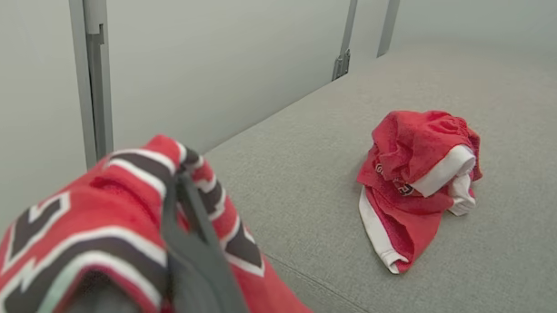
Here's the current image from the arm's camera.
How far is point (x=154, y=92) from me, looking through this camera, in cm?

I'd say 84.8 cm.

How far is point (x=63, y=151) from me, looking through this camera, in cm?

I'd say 68.6 cm.

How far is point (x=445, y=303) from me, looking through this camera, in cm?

I'd say 45.6 cm.

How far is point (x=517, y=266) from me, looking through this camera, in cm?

I'd say 50.0 cm.

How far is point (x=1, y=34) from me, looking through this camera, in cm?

I'd say 52.3 cm.

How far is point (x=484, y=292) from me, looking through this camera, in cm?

I'd say 46.7 cm.

